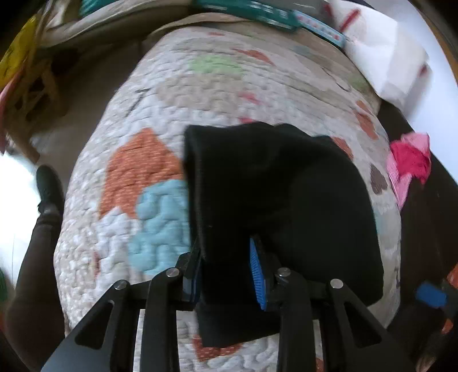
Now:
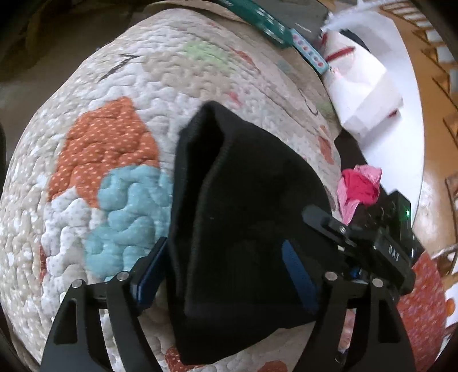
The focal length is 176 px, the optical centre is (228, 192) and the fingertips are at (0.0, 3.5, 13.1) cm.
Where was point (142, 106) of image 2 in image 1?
[162, 132]
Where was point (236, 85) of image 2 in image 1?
[251, 85]
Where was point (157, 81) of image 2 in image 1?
[171, 105]
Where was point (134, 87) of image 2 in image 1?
[152, 117]
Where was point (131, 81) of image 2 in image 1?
[149, 113]
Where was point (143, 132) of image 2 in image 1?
[167, 152]
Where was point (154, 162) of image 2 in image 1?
[179, 175]
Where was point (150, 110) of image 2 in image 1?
[170, 133]
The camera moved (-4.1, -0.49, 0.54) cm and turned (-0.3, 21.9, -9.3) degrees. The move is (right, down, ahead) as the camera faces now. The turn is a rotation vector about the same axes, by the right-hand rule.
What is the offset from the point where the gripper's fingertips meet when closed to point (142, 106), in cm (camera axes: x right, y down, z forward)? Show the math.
Match in image 1: (162, 132)
Lens distortion: too large to triangulate
Estimated depth ≈ 12.7 cm
Right of the camera ≈ -7.4 cm
Down from the camera ≈ -7.4 cm
From the fingertips = (right, down, depth) - fingertips = (-7.4, -7.4, 12.7) - (0.0, 3.5, 13.1) = (-7.4, -10.9, -0.4) cm
Would the fingertips close on that exact spot? no
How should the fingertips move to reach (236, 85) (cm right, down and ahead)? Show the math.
Match in image 1: (251, 85)
Lens distortion: too large to triangulate
Estimated depth ≈ 23.3 cm
Right of the camera ≈ 1.2 cm
Down from the camera ≈ -16.4 cm
From the fingertips = (right, down, depth) - fingertips = (1.2, -16.4, 23.3) - (0.0, 3.5, 13.1) = (1.2, -19.9, 10.2) cm
Would the fingertips close on that exact spot? no
